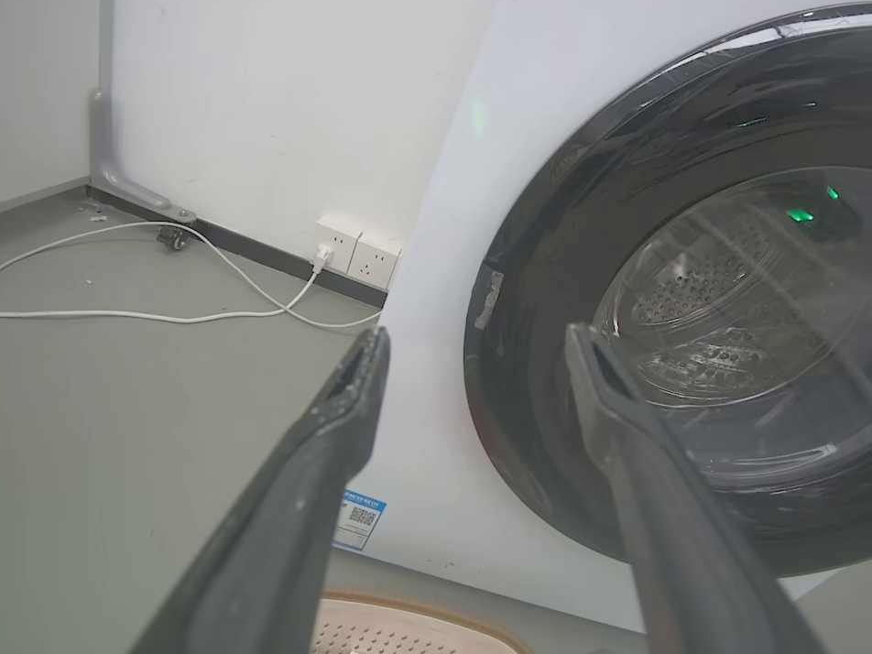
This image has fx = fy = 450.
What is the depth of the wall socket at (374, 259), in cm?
108.2
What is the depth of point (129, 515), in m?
0.519
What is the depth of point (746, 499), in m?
0.427
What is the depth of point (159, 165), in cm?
95.1
